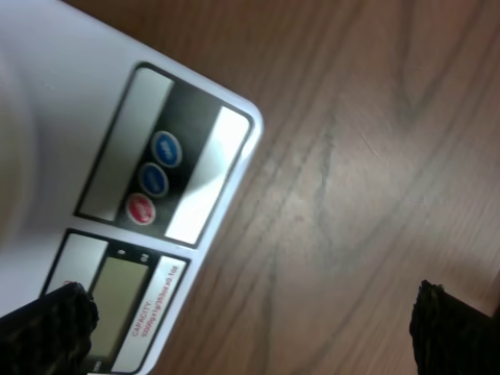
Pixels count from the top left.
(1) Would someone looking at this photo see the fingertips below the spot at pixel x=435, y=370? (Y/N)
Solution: N
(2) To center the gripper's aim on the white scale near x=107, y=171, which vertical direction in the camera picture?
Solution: up
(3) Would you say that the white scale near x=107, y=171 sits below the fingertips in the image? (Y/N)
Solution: N
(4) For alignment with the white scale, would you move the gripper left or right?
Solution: left
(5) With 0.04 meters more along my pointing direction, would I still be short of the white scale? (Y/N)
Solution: Y
